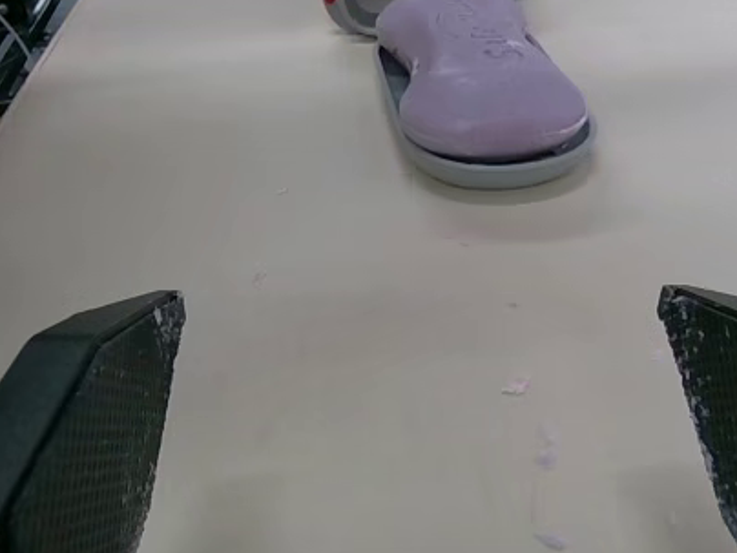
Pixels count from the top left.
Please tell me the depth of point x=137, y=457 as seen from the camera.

0.085 m

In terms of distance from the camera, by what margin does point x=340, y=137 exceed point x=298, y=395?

0.089 m

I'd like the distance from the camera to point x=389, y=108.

0.236 m

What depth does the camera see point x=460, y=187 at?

0.214 m

